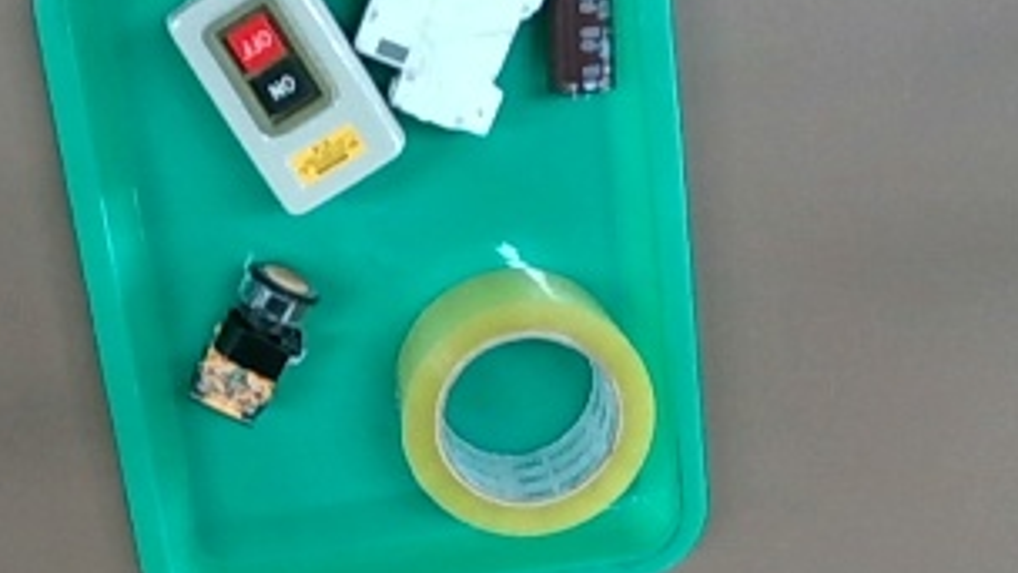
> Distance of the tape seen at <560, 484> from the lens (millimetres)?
approx. 582 mm
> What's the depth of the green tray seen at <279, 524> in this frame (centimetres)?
approx. 62.2 cm
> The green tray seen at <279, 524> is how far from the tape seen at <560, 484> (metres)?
approx. 0.137 m
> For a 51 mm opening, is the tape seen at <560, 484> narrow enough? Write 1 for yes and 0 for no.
0
